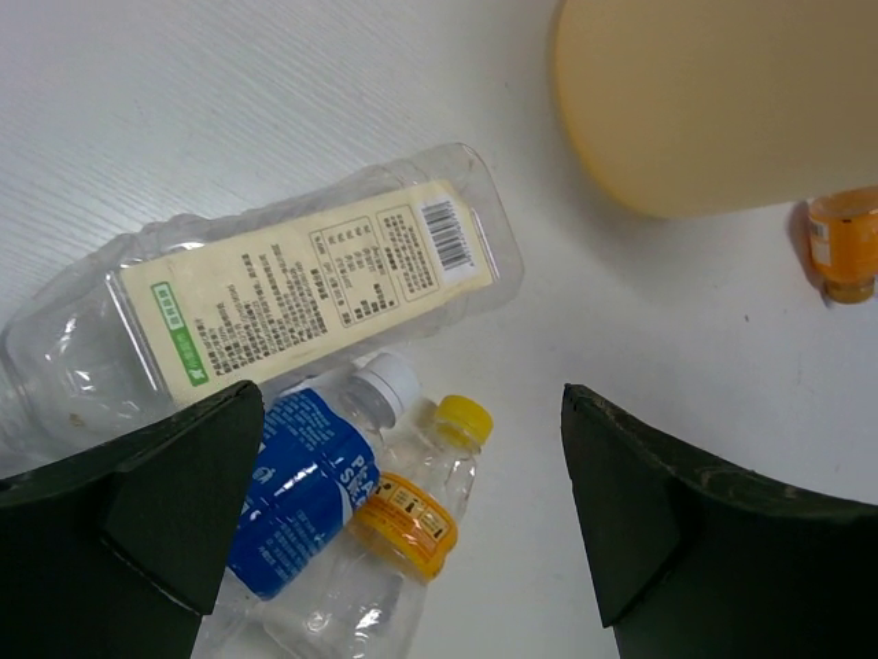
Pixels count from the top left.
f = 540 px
### With the bin at (714, 96) as the goal, is the required motion of the cream-label bottle at (302, 282) to the left or to the right in the image?
Right.

### If the robot picked up the yellow-capped bottle at (428, 474), would it need to carry it left or right to reach the bin at (714, 96)?
Right.

### is the claw on the left of the blue-label bottle at (309, 488)? Yes or no?
No.

### If the bin at (714, 96) were pushed to the cream-label bottle at (302, 282), would it move closer to the viewer or farther from the viewer?
Closer.

### Is the gripper's fingertip position short of the yellow-capped bottle at (428, 474) after moving 3 cm forward? Yes or no?
Yes.

